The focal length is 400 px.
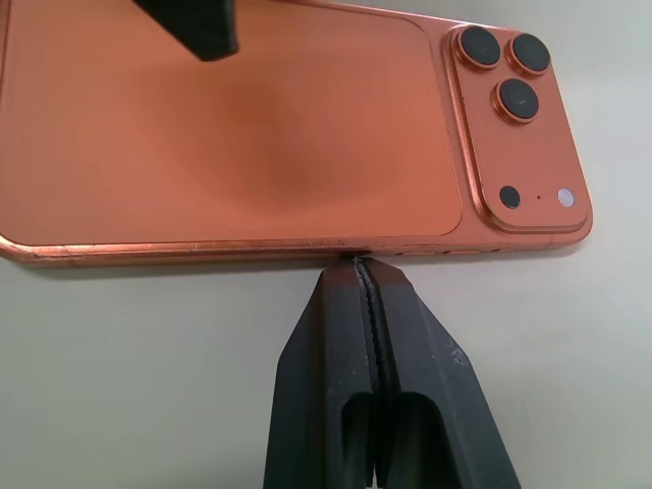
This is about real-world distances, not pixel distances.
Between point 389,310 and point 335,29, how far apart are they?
0.083 meters

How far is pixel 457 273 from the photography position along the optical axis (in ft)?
0.373

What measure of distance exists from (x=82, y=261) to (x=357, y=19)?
9.5cm

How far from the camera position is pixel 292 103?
0.327 feet

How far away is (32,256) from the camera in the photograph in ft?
0.269

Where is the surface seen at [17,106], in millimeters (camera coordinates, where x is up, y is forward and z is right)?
(29, 84, -64)

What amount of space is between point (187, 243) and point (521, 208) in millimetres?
87

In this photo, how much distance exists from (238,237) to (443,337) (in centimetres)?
4.7

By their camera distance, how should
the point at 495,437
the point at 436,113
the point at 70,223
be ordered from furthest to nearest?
1. the point at 436,113
2. the point at 70,223
3. the point at 495,437

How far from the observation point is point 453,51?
119mm

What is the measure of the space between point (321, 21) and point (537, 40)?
0.071 meters

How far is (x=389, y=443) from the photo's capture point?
0.200 feet

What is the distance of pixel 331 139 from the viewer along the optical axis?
0.333ft

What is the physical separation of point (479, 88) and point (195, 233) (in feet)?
0.298

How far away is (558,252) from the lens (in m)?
0.125

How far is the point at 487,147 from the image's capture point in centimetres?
11.3

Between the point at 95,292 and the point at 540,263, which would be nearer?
the point at 95,292

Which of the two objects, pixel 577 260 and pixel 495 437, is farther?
pixel 577 260

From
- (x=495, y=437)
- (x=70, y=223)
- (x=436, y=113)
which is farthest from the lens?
(x=436, y=113)

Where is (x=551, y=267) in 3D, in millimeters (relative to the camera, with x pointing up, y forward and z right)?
(-7, 123, 71)

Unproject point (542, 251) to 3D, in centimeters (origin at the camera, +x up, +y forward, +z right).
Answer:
(-0.2, 12.2, 6.8)

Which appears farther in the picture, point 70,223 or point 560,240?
point 560,240

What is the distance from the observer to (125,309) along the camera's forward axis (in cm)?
9.0
